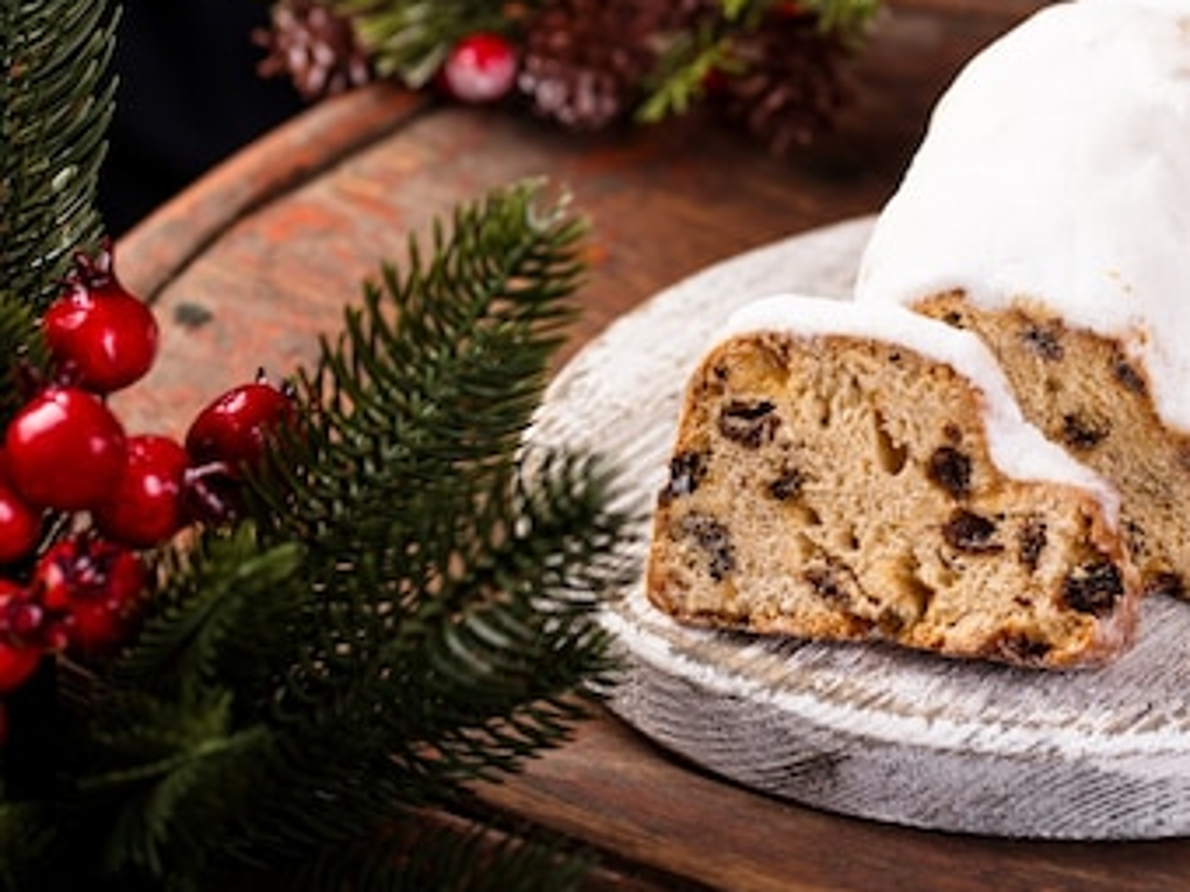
**Question:** Find the distance between the slice of stollen and the camera.
[A] 173 cm [B] 89 cm
**Answer:** [B]

**Question:** What's the depth to the point at (1006, 355)?
[A] 91 cm [B] 50 cm [C] 28 cm
**Answer:** [A]

**Question:** Okay, the point at (526, 138) versus the point at (1107, 43): which one's closer to the camera?
[A] the point at (1107, 43) [B] the point at (526, 138)
**Answer:** [A]

**Question:** please estimate depth for the point at (715, 141)
[A] 118 cm [B] 55 cm [C] 26 cm [D] 250 cm
**Answer:** [A]

